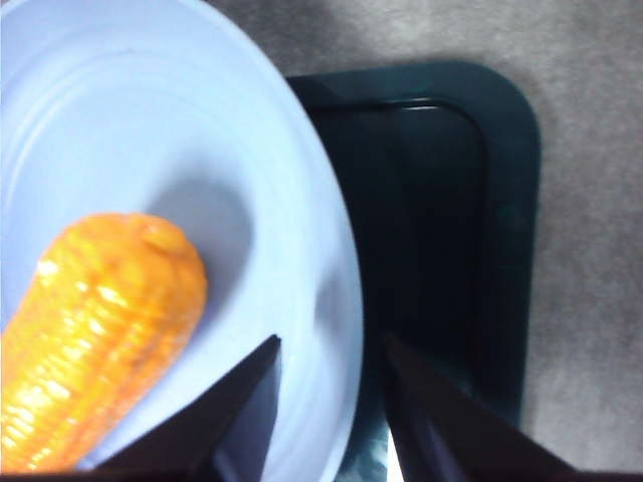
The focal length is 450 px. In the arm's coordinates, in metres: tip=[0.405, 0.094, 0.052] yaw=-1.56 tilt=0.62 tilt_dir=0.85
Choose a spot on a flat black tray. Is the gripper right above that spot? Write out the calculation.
Flat black tray: pixel (442, 231)
Going straight down, the gripper lands at: (333, 348)
Offset right in the picture ≈ 0.025 m
Offset up in the picture ≈ 0.032 m
Picture right, in the arm's axes = (cos(yaw), sin(yaw)) = (cos(-1.56), sin(-1.56)) = (0.011, -1.000)
Picture up, in the arm's axes = (-sin(yaw), cos(yaw)) = (1.000, 0.011)
Move = offset right × picture right + offset up × picture up = 0.025 × (0.011, -1.000) + 0.032 × (1.000, 0.011) = (0.032, -0.025) m
Target = tip + move = (0.405, 0.094) + (0.032, -0.025) = (0.437, 0.069) m
Length of the move = √(0.032² + (-0.025)²) = 0.041 m
Lined up (within 0.02 m)? 0.041 ≥ 0.02, so no
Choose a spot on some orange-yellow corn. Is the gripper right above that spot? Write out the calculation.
Orange-yellow corn: pixel (91, 332)
Going straight down, the gripper lands at: (333, 348)
Offset right in the picture ≈ -0.060 m
Offset up in the picture ≈ 0.003 m
Picture right, in the arm's axes = (cos(yaw), sin(yaw)) = (cos(-1.56), sin(-1.56)) = (0.011, -1.000)
Picture up, in the arm's axes = (-sin(yaw), cos(yaw)) = (1.000, 0.011)
Move = offset right × picture right + offset up × picture up = -0.060 × (0.011, -1.000) + 0.003 × (1.000, 0.011) = (0.002, 0.060) m
Target = tip + move = (0.405, 0.094) + (0.002, 0.060) = (0.407, 0.154) m
Length of the move = √(0.002² + 0.060²) = 0.060 m
Lined up (within 0.02 m)? 0.060 ≥ 0.02, so no
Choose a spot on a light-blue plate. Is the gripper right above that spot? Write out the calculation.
Light-blue plate: pixel (152, 121)
Going straight down, the gripper lands at: (333, 348)
Offset right in the picture ≈ -0.077 m
Offset up in the picture ≈ 0.073 m
Picture right, in the arm's axes = (cos(yaw), sin(yaw)) = (cos(-1.56), sin(-1.56)) = (0.011, -1.000)
Picture up, in the arm's axes = (-sin(yaw), cos(yaw)) = (1.000, 0.011)
Move = offset right × picture right + offset up × picture up = -0.077 × (0.011, -1.000) + 0.073 × (1.000, 0.011) = (0.072, 0.078) m
Target = tip + move = (0.405, 0.094) + (0.072, 0.078) = (0.477, 0.172) m
Length of the move = √(0.072² + 0.078²) = 0.106 m
Lined up (within 0.02 m)? 0.106 ≥ 0.02, so no
